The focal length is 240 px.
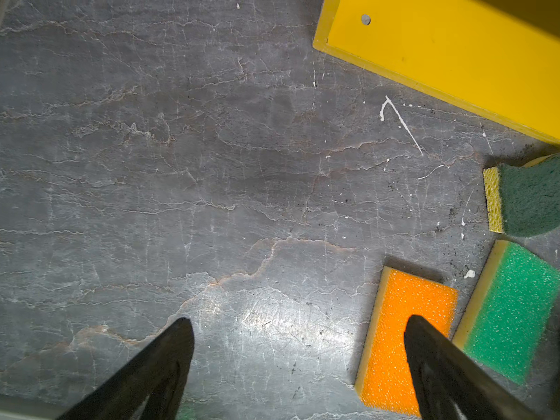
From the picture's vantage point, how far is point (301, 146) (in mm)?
227

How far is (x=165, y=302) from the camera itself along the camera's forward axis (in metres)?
0.224

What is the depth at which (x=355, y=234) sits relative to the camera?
9.05 inches

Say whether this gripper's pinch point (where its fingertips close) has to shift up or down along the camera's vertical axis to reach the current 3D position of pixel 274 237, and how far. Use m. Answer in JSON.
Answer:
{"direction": "up", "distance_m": 0.023}

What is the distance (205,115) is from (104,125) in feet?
0.286

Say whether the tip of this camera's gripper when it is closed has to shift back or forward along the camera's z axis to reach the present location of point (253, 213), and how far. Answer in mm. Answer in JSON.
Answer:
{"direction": "forward", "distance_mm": 130}

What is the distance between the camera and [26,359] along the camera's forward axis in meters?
0.220

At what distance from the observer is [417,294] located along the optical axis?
0.213 m

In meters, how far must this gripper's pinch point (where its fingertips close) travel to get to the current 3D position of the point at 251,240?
0.136

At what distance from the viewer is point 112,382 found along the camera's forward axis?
0.069 meters

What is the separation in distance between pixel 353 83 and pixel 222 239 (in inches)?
7.66

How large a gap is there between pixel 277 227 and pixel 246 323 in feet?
0.289

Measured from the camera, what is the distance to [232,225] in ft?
0.739

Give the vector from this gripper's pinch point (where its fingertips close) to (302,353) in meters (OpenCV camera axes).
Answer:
(0.014, 0.081, 0.133)

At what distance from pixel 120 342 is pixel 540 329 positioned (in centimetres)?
40.0

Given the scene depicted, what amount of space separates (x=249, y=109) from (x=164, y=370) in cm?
20.0

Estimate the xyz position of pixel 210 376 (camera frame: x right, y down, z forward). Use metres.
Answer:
(-0.061, 0.141, 0.225)

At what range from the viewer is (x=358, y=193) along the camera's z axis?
0.230 metres

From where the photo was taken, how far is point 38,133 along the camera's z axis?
0.720ft

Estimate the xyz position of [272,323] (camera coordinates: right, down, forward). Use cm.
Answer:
(-0.6, 9.9, 22.7)

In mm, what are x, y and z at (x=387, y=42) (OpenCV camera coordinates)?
(107, -155, 217)

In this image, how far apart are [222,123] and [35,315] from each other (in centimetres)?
21.9
